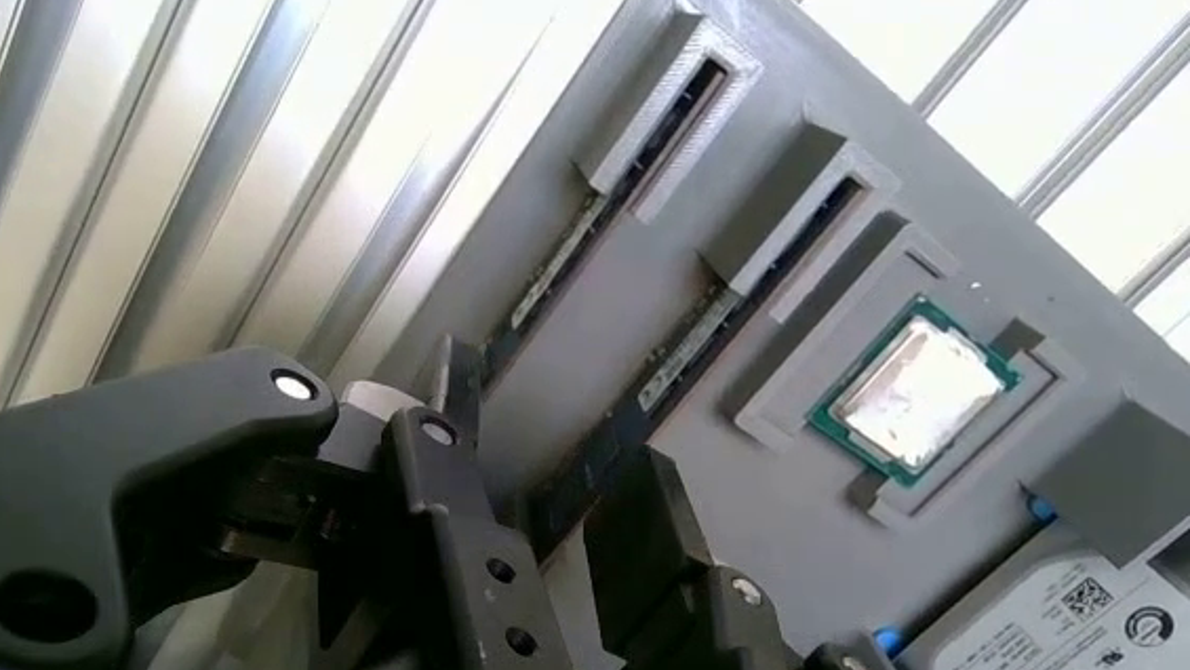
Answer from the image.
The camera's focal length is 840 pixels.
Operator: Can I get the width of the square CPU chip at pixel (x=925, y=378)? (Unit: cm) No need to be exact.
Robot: ~4 cm.
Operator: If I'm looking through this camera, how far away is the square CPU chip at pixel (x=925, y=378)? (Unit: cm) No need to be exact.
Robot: ~19 cm.
